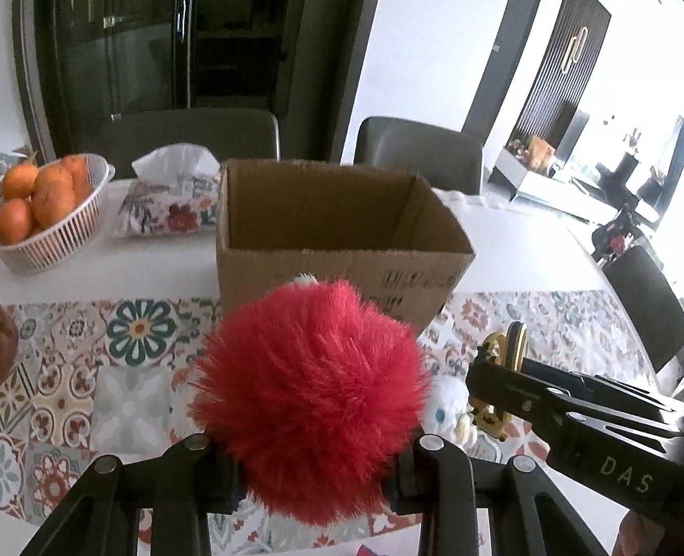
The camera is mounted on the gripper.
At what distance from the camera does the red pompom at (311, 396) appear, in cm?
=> 6.7 cm.
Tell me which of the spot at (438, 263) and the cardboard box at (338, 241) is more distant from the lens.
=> The cardboard box at (338, 241).
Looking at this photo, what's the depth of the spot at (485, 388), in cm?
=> 13.2 cm.
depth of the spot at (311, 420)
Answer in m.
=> 0.066 m.
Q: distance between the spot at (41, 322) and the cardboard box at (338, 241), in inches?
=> 16.9 in.
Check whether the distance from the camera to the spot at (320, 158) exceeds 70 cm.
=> Yes.
